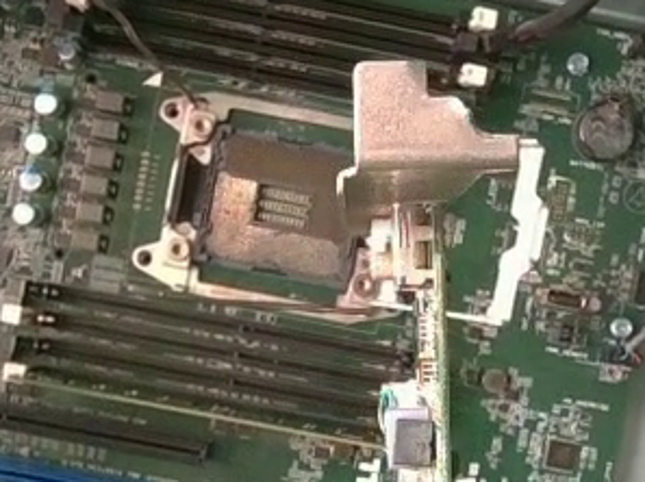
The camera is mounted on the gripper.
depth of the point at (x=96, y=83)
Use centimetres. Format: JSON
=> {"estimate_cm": 33.4}
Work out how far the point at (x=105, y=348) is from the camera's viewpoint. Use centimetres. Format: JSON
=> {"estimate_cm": 31.9}
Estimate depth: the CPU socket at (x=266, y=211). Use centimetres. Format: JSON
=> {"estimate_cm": 32.5}
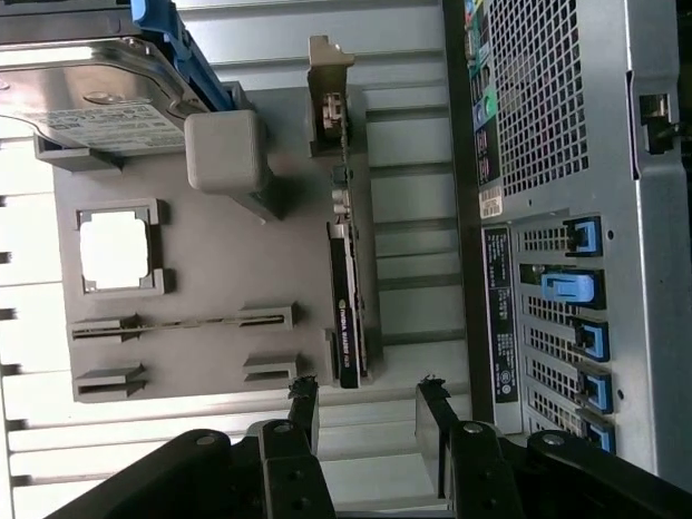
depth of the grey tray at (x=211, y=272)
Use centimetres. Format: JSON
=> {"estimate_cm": 30.2}
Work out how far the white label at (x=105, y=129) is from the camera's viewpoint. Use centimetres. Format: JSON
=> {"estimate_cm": 23.5}
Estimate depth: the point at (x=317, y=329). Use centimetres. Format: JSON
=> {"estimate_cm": 30.4}
